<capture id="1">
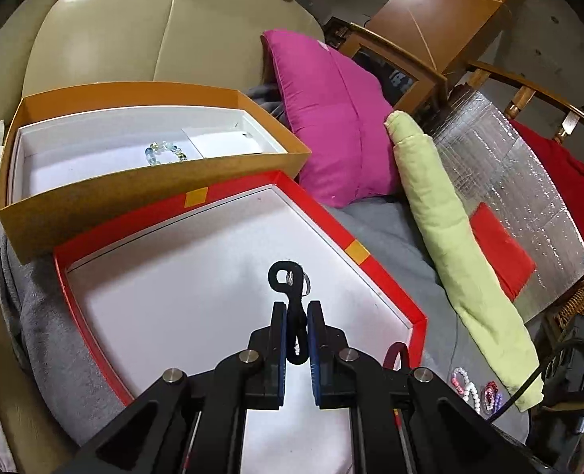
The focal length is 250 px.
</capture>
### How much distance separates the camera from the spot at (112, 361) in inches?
4.3 in or so.

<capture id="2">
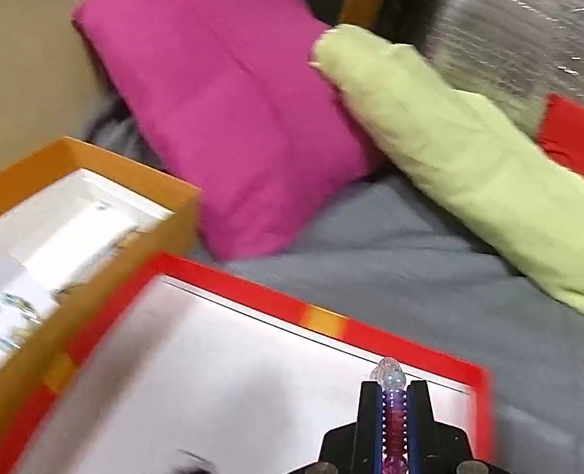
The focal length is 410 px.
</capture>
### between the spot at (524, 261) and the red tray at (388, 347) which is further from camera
The farther one is the spot at (524, 261).

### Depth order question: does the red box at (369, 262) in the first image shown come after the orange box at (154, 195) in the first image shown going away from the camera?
yes

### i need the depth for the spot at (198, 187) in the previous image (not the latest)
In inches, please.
I'd estimate 8.5 in.

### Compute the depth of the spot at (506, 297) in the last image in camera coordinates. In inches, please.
Roughly 15.7 in.

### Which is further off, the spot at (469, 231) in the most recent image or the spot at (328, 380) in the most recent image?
I'd go with the spot at (469, 231) in the most recent image.

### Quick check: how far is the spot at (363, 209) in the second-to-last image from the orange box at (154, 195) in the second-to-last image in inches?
Approximately 13.9 in.

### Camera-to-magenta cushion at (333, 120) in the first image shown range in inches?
Maybe 14.3 in.

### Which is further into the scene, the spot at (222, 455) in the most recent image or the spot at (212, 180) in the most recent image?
It's the spot at (212, 180) in the most recent image.

